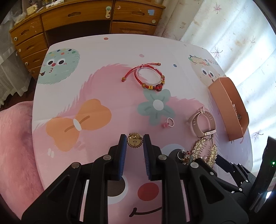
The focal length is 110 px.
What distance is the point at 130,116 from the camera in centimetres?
16.8

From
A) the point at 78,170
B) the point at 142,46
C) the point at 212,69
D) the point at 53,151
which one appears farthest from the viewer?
the point at 212,69

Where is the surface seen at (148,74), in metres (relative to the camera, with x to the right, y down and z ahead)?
(0.028, -0.071, 0.212)

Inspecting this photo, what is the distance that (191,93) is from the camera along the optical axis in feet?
0.729

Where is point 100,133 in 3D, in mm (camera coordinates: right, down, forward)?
(-52, 37, 147)

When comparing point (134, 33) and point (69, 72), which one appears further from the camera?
point (134, 33)

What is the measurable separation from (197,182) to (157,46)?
32.0 centimetres

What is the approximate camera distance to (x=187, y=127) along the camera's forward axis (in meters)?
0.184

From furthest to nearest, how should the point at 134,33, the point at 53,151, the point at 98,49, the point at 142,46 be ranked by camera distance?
the point at 134,33, the point at 142,46, the point at 98,49, the point at 53,151

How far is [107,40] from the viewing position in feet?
0.766

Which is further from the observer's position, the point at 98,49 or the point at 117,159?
the point at 98,49

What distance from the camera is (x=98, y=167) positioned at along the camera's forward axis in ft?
0.216

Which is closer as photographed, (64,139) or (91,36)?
(64,139)

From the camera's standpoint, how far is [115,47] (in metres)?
0.227

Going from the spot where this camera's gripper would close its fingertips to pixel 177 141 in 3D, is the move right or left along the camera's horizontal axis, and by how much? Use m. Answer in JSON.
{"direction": "right", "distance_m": 0.075}

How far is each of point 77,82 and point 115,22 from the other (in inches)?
26.03

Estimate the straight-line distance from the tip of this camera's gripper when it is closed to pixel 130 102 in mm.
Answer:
66

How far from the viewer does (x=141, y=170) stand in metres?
0.138

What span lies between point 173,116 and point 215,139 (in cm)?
13.5

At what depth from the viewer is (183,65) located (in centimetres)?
26.0

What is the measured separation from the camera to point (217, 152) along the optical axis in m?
0.177

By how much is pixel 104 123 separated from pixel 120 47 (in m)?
0.189

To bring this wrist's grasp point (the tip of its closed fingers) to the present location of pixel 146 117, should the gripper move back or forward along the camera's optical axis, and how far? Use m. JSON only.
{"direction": "forward", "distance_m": 0.042}

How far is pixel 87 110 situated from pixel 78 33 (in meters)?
0.741

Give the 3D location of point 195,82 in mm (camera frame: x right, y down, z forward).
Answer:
(162, -70, 244)

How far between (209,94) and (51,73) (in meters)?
0.397

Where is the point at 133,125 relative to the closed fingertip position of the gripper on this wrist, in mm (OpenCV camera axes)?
(-2, -8, 33)
